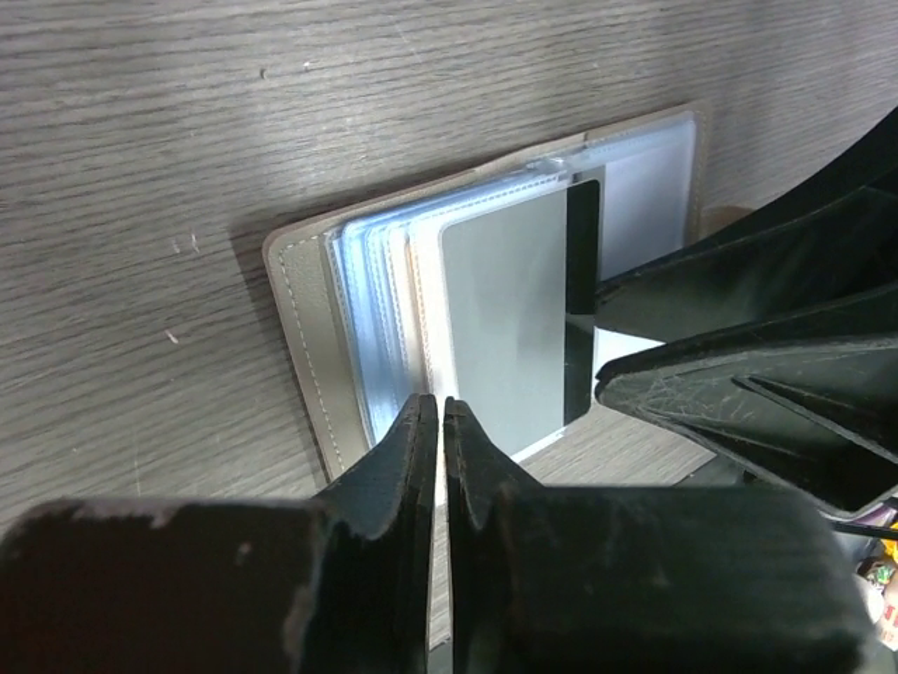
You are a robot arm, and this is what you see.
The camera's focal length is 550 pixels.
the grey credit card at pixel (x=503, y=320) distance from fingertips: 0.033 m
